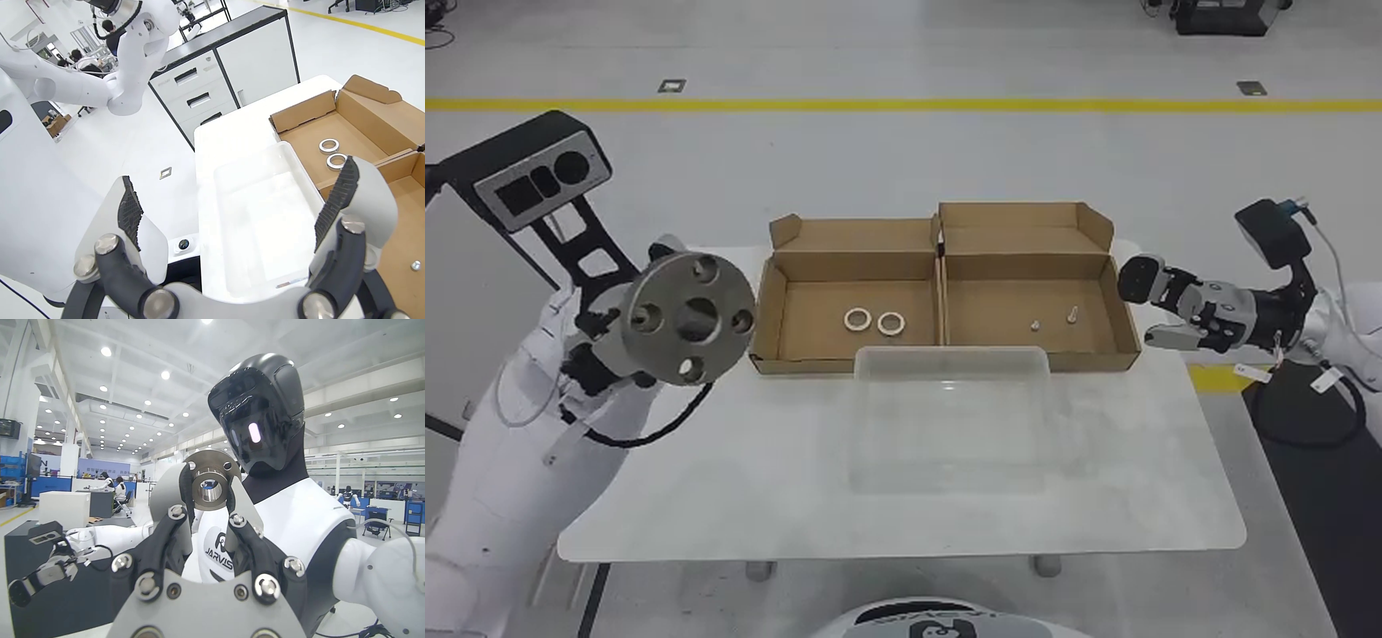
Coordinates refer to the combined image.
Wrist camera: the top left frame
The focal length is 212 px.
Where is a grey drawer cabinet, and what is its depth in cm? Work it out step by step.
Location: (216, 81)
Endpoints: (165, 108), (290, 32)
Apparent size = √((290 − 165)² + (108 − 32)²) = 146 px
Actual size ≈ 74.0 cm
Depth = focal length × actual size ÷ apparent size = 212 × 74.0 ÷ 146 = 107.5 cm
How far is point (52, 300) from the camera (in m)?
0.40
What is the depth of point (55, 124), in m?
4.33
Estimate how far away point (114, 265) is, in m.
0.07
